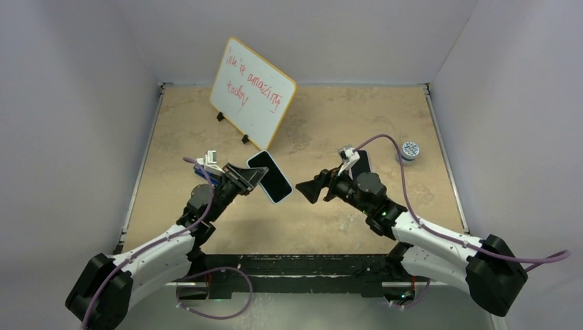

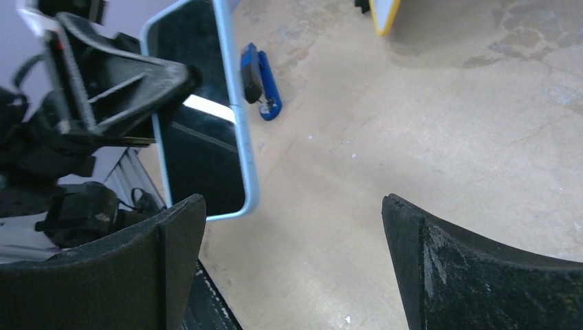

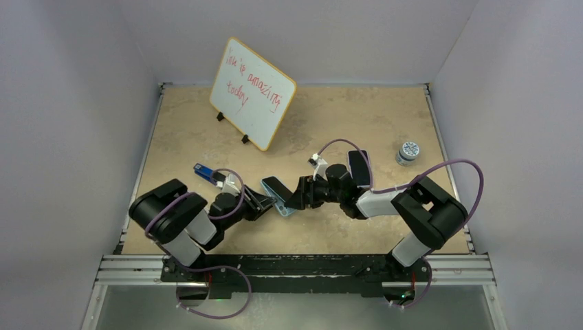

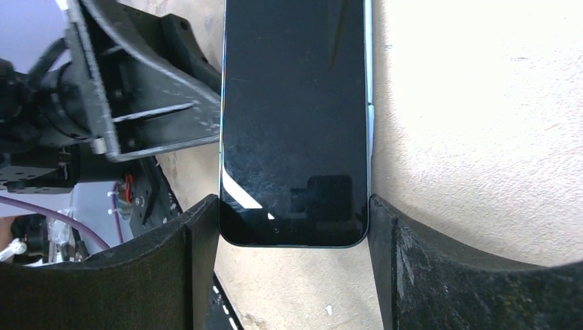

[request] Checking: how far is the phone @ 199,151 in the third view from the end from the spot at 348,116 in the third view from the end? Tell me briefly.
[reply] Roughly 0.209 meters.
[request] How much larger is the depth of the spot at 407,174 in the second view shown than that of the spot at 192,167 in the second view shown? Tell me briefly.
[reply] Around 0.088 meters, I think.
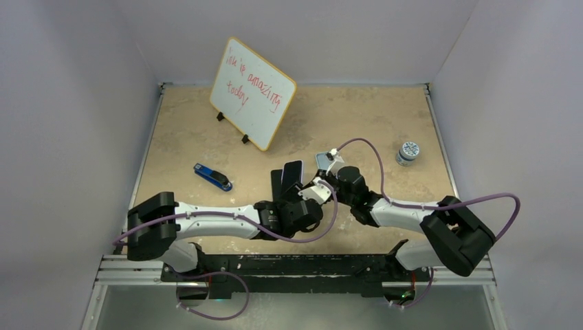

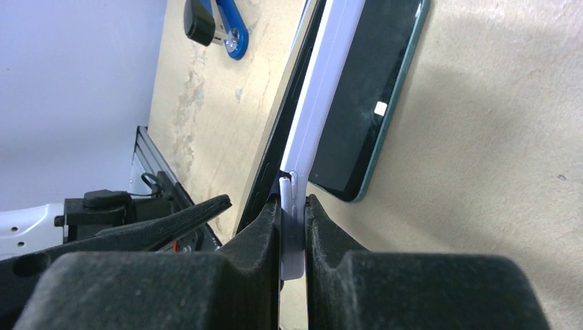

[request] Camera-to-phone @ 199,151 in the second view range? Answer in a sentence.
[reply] The depth is 0.198 meters.
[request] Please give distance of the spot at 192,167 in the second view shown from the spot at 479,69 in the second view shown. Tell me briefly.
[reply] Close to 0.278 meters.
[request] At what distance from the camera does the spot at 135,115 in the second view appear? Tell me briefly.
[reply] 0.205 meters from the camera.
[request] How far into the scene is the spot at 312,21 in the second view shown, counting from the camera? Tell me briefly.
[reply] About 0.468 meters.
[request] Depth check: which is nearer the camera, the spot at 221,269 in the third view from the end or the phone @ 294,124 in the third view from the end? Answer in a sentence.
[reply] The phone @ 294,124 in the third view from the end is closest.
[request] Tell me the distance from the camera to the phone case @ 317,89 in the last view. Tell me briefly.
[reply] Estimated at 0.102 meters.
